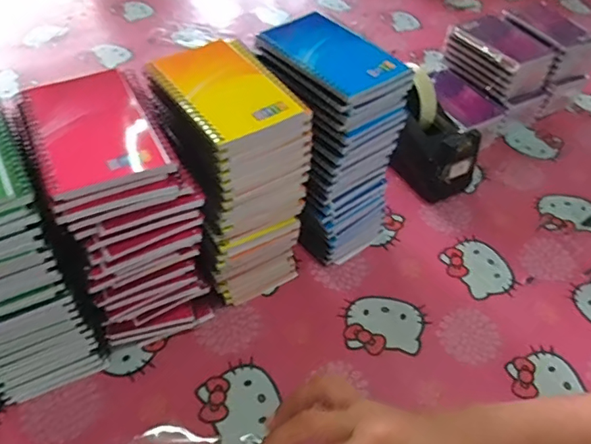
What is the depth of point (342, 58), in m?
0.471
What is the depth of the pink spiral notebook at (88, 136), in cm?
39.1
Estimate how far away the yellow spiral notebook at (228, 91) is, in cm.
43.2
